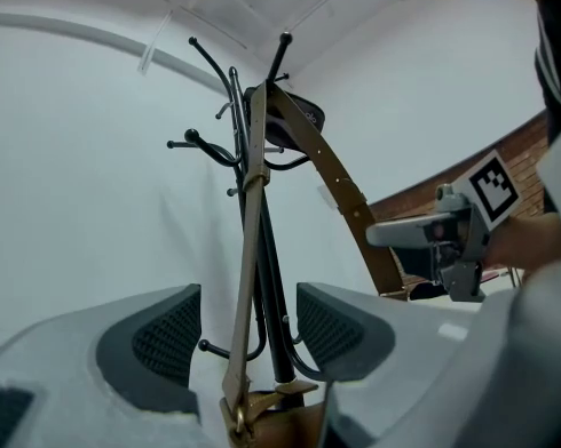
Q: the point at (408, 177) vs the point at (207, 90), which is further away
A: the point at (408, 177)
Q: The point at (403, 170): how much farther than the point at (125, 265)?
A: 82.5 centimetres
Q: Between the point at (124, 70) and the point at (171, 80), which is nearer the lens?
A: the point at (124, 70)
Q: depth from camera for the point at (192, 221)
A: 48.4 centimetres
